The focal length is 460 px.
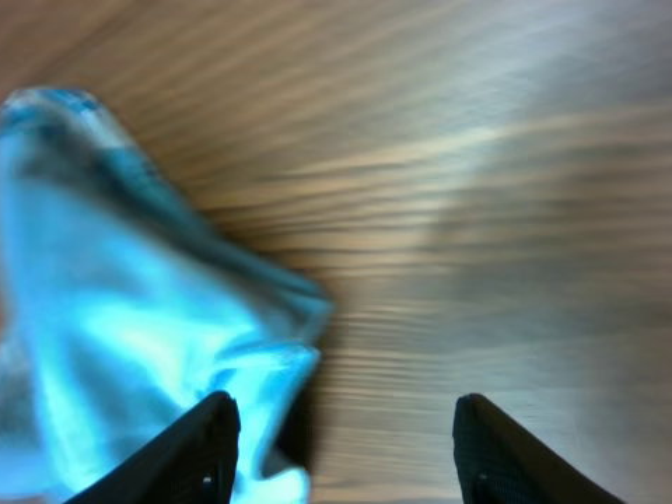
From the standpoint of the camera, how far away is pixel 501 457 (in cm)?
6.8

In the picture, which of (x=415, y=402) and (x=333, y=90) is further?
(x=415, y=402)

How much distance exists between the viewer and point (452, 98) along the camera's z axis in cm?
17.2

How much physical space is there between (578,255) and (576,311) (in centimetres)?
2.2

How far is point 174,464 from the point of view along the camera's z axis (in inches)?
2.53

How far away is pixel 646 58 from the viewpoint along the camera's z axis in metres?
0.145

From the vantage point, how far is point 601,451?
183 mm

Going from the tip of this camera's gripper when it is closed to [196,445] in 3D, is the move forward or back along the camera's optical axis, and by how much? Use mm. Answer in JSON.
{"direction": "back", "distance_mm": 23}

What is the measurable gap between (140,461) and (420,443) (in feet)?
0.585

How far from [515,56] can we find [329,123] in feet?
0.252

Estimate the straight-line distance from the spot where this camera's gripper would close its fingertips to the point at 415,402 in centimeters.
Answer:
12.8

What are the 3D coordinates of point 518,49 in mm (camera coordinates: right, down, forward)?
(65, -72, 159)

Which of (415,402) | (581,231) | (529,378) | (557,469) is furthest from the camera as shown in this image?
(415,402)

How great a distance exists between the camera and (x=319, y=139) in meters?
0.198

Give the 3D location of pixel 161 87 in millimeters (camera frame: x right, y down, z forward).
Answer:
(-86, -81, 224)

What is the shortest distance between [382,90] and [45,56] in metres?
0.195

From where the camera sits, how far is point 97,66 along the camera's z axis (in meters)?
0.237

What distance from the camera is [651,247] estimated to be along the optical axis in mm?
158

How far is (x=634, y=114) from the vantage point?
15.0 cm

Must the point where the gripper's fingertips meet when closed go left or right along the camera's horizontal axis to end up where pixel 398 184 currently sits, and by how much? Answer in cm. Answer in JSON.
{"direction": "right", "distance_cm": 2.4}

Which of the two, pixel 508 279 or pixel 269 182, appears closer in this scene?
pixel 508 279

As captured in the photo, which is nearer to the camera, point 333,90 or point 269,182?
point 333,90

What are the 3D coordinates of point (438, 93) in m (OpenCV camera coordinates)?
(0.040, -0.061, 0.173)

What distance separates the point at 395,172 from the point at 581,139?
0.069 m

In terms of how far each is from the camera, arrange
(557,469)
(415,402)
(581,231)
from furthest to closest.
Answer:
(415,402) > (581,231) > (557,469)

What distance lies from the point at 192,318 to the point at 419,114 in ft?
0.399

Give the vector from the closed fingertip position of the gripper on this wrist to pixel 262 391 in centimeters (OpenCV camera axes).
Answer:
(-3.1, 2.1, 8.8)
